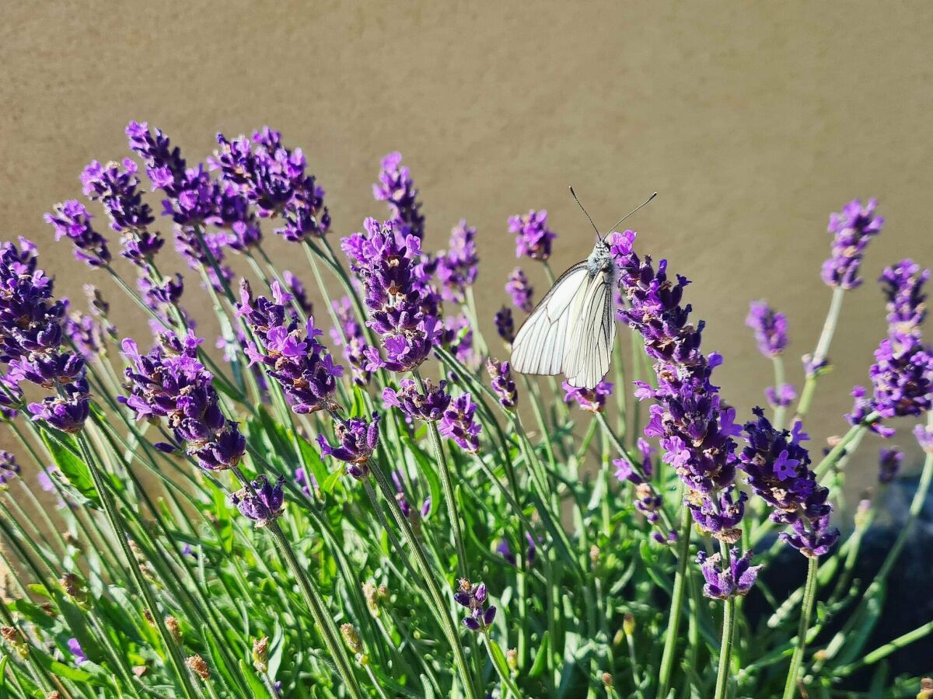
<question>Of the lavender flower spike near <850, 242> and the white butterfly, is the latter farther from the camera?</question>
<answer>No.</answer>
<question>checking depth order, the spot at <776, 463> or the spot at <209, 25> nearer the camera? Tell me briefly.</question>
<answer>The spot at <776, 463>, I think.</answer>
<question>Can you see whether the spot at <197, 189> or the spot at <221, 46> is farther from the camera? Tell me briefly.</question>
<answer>Farther: the spot at <221, 46></answer>
